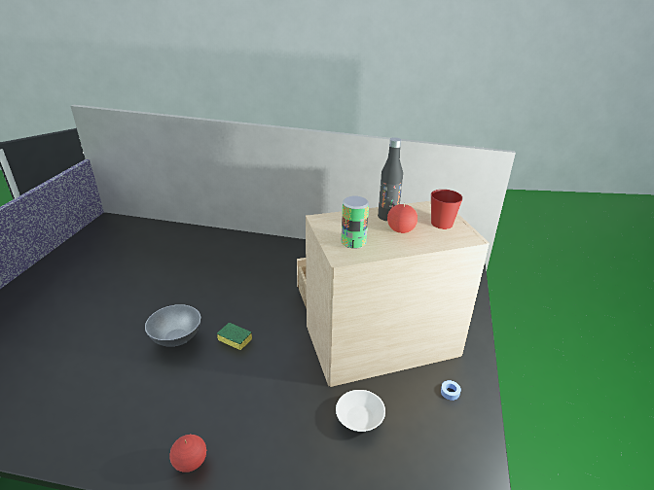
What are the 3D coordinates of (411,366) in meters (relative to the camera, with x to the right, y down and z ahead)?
(0.257, 0.369, 1.397)

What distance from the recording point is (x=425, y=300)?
1.264 m

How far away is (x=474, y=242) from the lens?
1.221m

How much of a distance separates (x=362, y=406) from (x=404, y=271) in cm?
40.3

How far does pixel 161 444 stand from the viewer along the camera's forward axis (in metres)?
1.187

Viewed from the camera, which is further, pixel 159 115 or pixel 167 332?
pixel 159 115

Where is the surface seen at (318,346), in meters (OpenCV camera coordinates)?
(-0.024, 0.307, 1.403)

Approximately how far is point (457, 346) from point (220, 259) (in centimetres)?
98.8

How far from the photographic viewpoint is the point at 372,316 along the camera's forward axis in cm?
123.8

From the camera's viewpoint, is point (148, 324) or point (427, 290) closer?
point (427, 290)

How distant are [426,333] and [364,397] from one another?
254 millimetres

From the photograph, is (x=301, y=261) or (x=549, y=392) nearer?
(x=301, y=261)

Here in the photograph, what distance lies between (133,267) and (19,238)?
0.399 m

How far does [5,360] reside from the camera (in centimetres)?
142.5

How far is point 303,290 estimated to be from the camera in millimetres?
1624

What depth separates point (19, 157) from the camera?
2.477 meters

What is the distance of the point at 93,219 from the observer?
2130 millimetres
